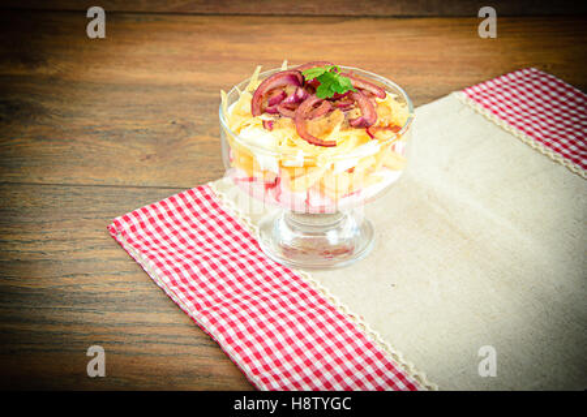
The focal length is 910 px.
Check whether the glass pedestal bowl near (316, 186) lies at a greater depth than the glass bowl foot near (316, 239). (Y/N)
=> N
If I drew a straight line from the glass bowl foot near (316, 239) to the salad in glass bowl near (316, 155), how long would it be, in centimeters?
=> It's about 9.9 centimeters.
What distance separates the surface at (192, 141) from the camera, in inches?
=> Roughly 24.4 inches from the viewpoint.
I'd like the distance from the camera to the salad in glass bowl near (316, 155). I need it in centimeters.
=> Looks like 44.8 centimeters.
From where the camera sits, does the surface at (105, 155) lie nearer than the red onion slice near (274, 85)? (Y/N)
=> N
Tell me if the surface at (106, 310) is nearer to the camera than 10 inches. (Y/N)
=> N
